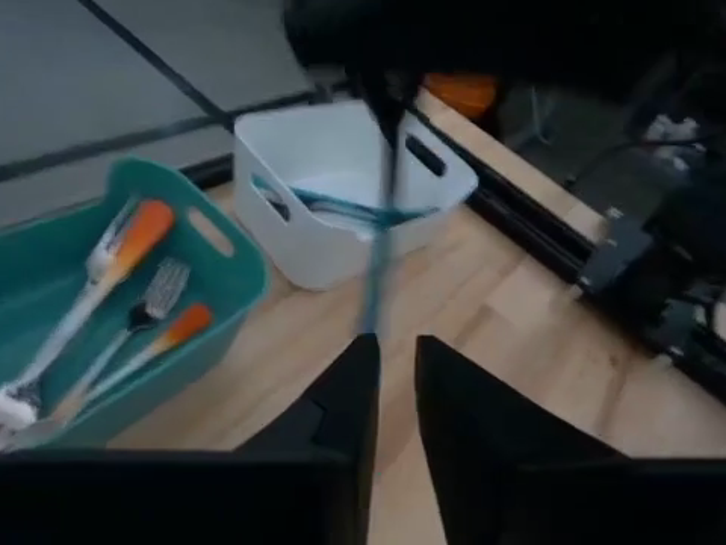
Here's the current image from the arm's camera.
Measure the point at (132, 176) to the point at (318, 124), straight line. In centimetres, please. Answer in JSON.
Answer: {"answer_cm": 18.5}
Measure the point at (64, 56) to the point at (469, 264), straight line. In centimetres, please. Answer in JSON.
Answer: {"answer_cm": 215.0}
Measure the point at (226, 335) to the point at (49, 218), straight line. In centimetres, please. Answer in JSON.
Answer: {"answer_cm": 14.1}
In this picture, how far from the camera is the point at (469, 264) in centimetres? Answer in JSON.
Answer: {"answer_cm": 50.5}
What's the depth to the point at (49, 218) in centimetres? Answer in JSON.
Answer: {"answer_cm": 30.6}
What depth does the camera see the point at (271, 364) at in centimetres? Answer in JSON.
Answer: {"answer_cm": 35.1}
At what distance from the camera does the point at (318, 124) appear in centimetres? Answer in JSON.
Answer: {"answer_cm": 45.7}
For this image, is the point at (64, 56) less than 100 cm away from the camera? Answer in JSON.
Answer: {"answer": false}
